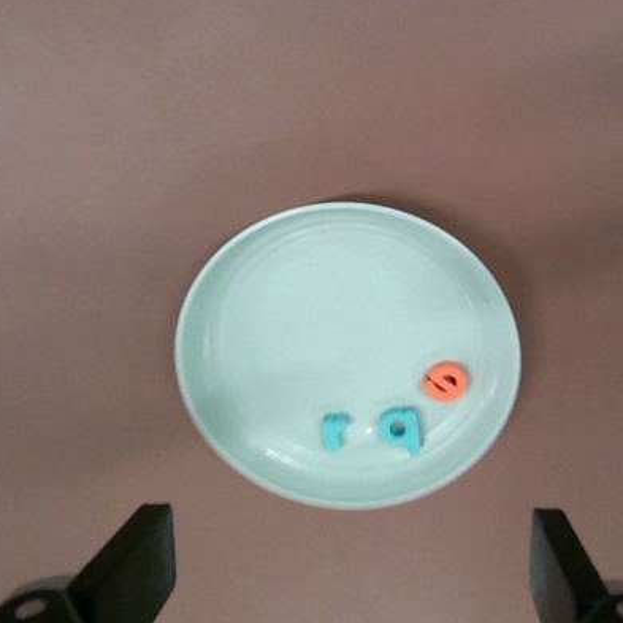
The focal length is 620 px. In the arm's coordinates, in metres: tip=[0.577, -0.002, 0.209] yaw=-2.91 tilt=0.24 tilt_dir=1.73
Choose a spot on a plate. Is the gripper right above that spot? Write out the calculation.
Plate: pixel (322, 328)
Spot straight below the gripper: (382, 278)
Offset right in the picture: about -0.036 m
Offset up in the picture: about -0.033 m
Picture right, in the arm's axes = (cos(yaw), sin(yaw)) = (cos(-2.91), sin(-2.91)) = (-0.973, -0.230)
Picture up, in the arm's axes = (-sin(yaw), cos(yaw)) = (0.230, -0.973)
Move = offset right * picture right + offset up * picture up = -0.036 * (-0.973, -0.230) + (-0.033) * (0.230, -0.973) = (0.027, 0.040) m
Target = tip + move = (0.577, -0.002) + (0.027, 0.040) = (0.604, 0.038) m
Distance to move = sqrt(0.027^2 + 0.040^2) = 0.048 m
Lined up (within 0.02 m)? 0.048 >= 0.02, so no
